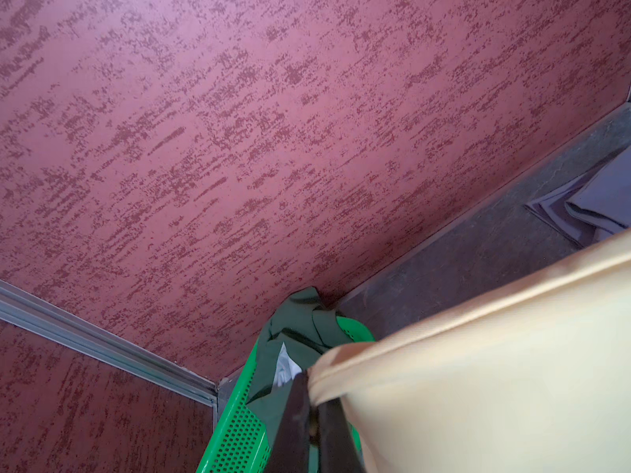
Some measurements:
Question: Does the camera see point [239, 189] at a greater distance than point [392, 173]?
Answer: No

Question: Does the camera see point [171, 63] at a greater distance than point [240, 275]?
Answer: No

Question: Does the camera see point [527, 194] at a greater distance than point [50, 60]?
Answer: Yes

Question: What depth would a depth sensor at the camera report for point [89, 378]?
Answer: 47.7 centimeters

Question: Using depth, how far is point [239, 189] from point [527, 194]?
Answer: 58.9 centimeters

Question: Please compute the straight-line distance between point [50, 60] and point [392, 173].
Answer: 50.5 centimeters

